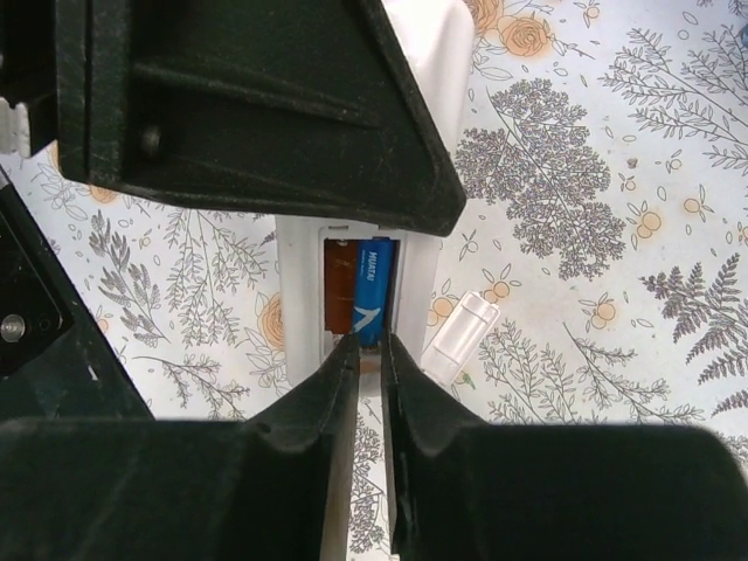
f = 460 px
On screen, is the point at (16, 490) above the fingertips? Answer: No.
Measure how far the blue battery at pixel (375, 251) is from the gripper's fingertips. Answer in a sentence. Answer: Measured at the fingertips, my distance to the blue battery at pixel (375, 251) is 3.5 centimetres.
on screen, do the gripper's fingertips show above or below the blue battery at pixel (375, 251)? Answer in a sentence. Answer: In the photo, the gripper's fingertips are below the blue battery at pixel (375, 251).
